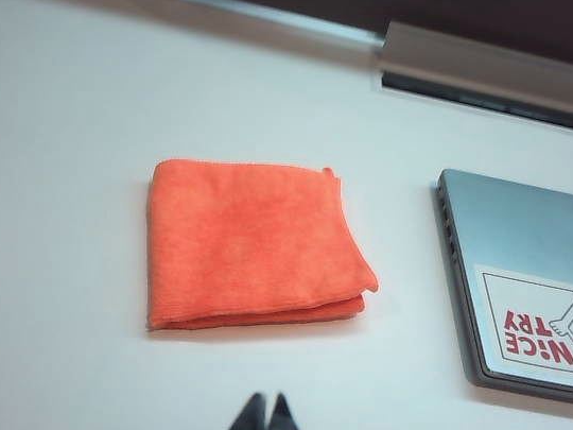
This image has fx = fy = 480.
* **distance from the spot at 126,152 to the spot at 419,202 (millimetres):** 274
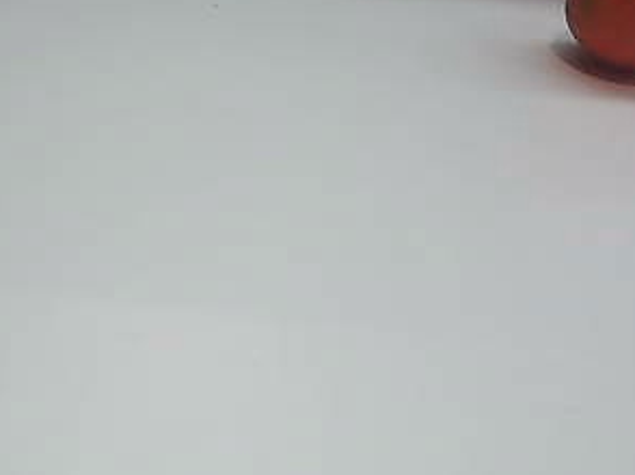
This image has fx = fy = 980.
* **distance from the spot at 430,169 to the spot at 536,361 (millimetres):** 132
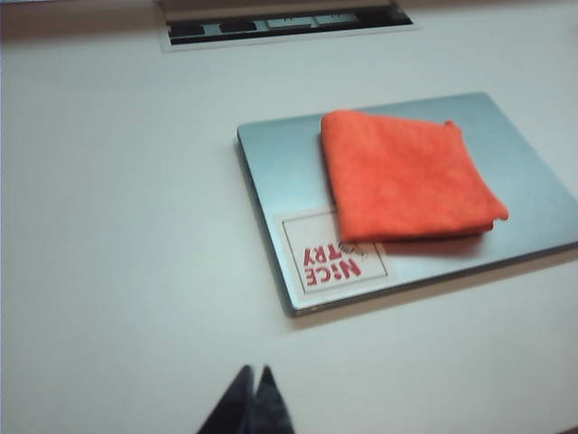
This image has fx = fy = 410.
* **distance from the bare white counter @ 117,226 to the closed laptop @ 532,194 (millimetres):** 417
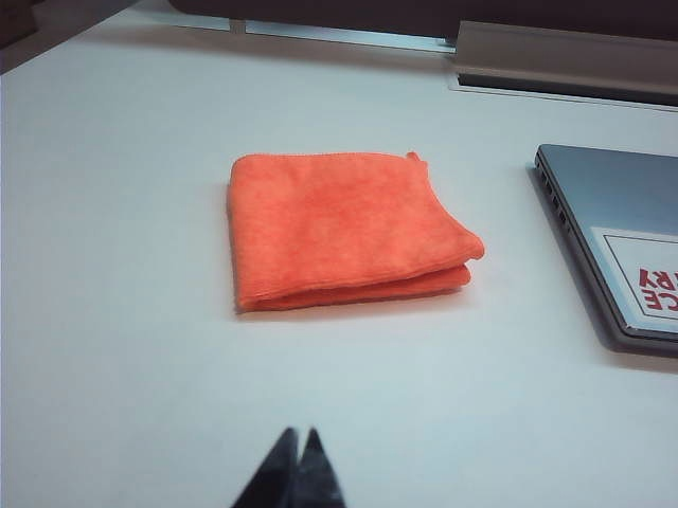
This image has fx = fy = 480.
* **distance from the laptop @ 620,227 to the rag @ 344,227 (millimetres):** 194
